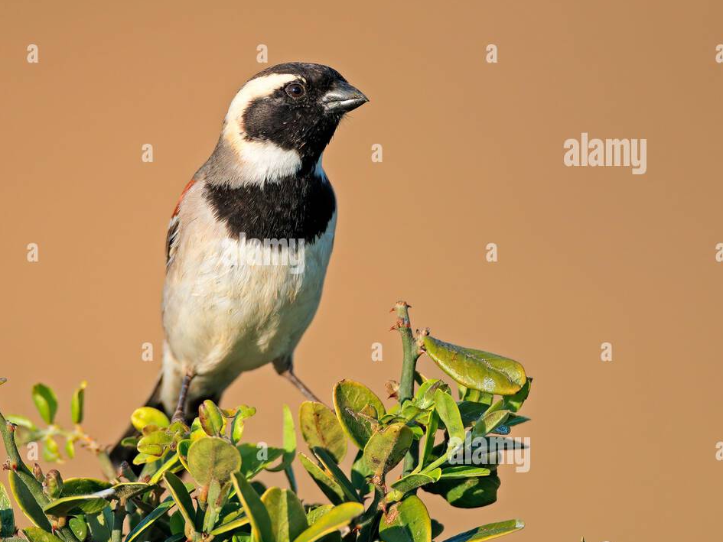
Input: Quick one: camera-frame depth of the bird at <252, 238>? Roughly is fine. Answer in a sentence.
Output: It's roughly 0.40 m from the lens.
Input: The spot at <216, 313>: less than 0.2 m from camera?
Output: no
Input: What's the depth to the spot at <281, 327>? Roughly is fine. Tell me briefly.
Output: Roughly 0.41 m from the viewpoint.
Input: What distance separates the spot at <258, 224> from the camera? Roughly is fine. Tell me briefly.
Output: 0.40 m or so.
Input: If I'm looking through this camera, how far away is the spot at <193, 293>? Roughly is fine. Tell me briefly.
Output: Depth: 0.41 m.
